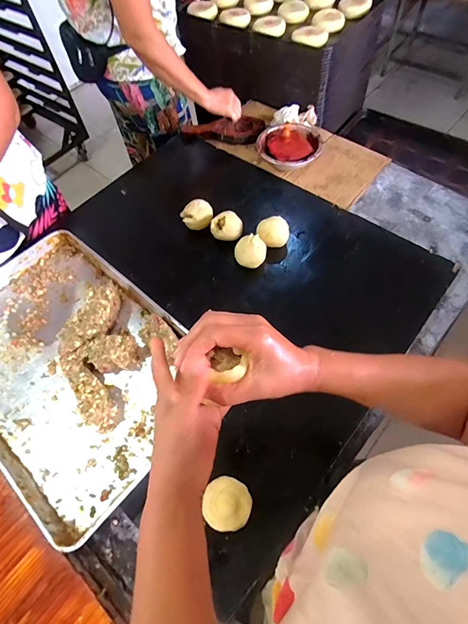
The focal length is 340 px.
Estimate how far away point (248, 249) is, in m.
0.782
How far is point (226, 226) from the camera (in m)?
0.818
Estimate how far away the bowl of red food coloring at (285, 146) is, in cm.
100.4
